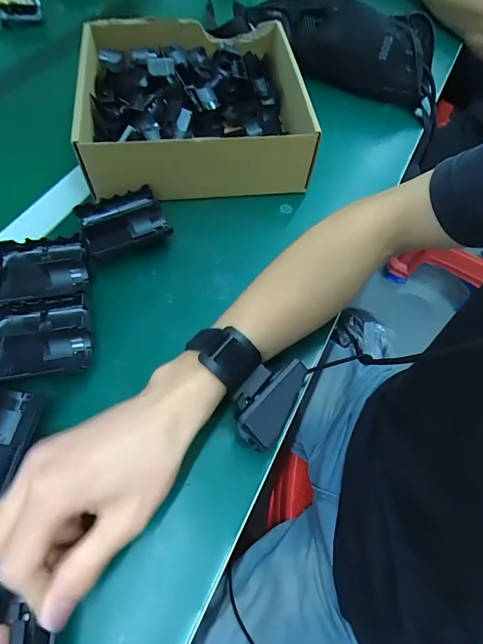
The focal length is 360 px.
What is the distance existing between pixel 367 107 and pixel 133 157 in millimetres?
348

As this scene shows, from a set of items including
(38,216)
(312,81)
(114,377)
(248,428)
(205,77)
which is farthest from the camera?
(312,81)

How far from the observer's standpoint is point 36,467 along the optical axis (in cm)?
20.2

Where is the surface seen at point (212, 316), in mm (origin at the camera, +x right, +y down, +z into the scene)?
(-27, -5, 338)

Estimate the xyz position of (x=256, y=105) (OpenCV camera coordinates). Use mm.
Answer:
(19, -271, 457)

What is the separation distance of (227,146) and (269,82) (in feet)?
0.57

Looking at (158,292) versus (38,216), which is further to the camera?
(38,216)

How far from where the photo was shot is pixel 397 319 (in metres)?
1.20

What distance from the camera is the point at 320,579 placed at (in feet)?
1.34

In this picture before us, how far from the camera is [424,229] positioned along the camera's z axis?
28.3cm

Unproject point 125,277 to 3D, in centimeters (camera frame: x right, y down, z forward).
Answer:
(-10.9, -4.2, 34.3)

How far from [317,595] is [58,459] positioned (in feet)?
1.16

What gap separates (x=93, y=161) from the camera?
0.35 m

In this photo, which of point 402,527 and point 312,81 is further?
point 312,81

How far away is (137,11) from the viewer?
86.6 centimetres

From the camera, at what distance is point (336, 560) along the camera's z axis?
40.7 cm

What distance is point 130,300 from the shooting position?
0.33 metres

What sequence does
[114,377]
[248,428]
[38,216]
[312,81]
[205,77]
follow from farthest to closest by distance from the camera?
[312,81] → [205,77] → [38,216] → [114,377] → [248,428]

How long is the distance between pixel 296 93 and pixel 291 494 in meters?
0.57

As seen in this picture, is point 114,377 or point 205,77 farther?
point 205,77

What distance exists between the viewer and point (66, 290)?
1.090ft

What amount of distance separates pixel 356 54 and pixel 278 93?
0.14 meters

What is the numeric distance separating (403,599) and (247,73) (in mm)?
590
